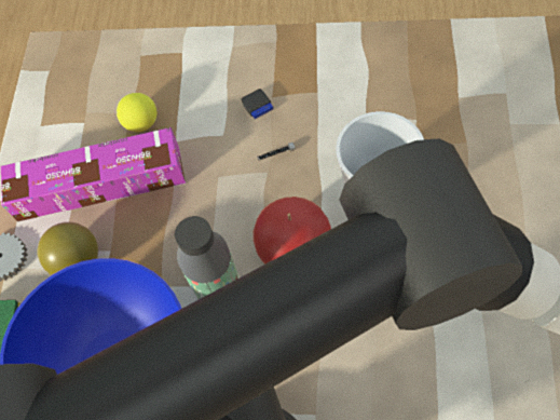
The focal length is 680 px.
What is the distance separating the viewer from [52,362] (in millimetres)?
636

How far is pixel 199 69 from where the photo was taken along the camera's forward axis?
0.800 m

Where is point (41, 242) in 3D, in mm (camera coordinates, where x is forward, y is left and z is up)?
(655, 227, -31)

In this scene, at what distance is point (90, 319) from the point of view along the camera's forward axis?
65.7 centimetres

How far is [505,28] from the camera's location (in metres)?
0.790

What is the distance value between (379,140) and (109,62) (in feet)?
1.154

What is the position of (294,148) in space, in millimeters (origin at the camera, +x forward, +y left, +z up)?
(731, -15, 66)

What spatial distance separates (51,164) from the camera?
0.709 meters

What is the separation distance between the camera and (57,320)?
0.644 metres

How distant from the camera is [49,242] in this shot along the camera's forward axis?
2.128ft

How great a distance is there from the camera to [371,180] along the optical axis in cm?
39.7

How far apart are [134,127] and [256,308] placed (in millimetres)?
438

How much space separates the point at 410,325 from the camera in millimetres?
406

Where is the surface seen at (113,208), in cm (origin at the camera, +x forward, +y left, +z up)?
(72.4, 17.5, 0.1)
